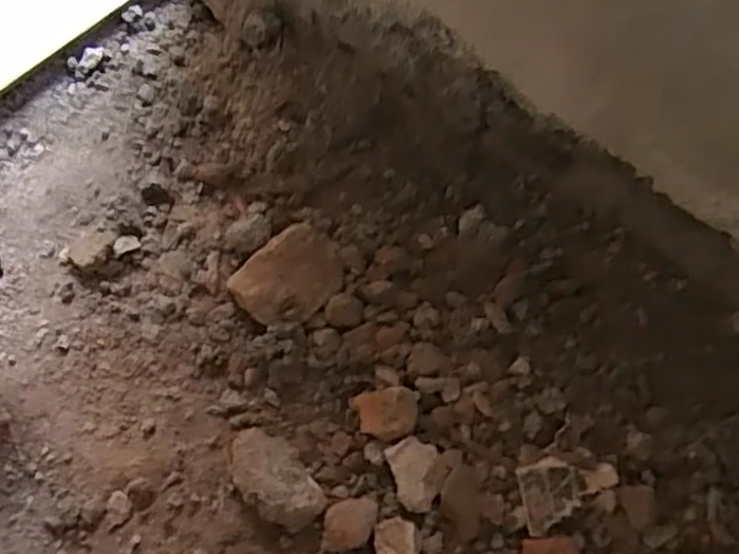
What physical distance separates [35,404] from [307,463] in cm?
20.5

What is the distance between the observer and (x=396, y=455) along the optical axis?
506 mm

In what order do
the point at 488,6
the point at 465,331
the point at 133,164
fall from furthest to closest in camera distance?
the point at 133,164 → the point at 465,331 → the point at 488,6

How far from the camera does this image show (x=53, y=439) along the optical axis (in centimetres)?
51.2

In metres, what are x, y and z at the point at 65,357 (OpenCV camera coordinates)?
(-0.231, 0.061, 0.534)

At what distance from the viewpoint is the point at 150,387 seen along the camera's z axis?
53.6 cm

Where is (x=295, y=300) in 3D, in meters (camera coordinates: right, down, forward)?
(-0.056, 0.018, 0.542)

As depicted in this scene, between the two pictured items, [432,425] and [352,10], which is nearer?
[432,425]

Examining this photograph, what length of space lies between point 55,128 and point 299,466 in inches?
15.14

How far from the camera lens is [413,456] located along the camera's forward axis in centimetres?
50.3

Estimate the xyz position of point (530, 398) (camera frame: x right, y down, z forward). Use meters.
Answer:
(0.116, 0.089, 0.553)

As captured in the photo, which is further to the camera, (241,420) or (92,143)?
(92,143)

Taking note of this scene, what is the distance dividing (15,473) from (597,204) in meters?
0.481

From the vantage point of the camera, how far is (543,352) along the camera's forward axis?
0.579 m

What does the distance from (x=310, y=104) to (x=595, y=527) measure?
410 millimetres

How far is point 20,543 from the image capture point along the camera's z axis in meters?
0.482

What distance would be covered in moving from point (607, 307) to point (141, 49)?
47.1cm

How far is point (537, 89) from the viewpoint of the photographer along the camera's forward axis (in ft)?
1.712

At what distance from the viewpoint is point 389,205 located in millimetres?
621

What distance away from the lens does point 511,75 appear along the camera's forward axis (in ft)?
1.740

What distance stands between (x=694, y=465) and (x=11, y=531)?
47.5 cm

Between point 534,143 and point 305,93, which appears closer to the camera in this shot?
point 534,143

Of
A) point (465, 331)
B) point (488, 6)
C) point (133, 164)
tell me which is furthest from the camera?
point (133, 164)
